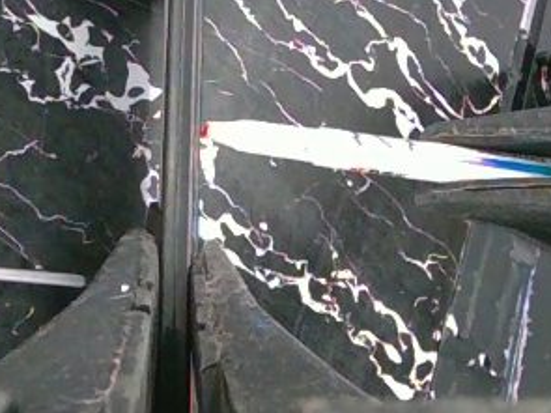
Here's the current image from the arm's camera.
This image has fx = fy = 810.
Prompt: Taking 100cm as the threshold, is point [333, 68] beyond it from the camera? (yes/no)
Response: no

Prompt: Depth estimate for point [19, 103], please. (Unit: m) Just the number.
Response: 0.326

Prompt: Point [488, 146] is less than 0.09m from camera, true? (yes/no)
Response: no

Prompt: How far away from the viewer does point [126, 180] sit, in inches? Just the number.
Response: 14.0

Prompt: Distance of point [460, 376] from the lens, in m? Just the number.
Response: 0.496

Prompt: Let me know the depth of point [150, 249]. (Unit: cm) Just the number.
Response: 13.0

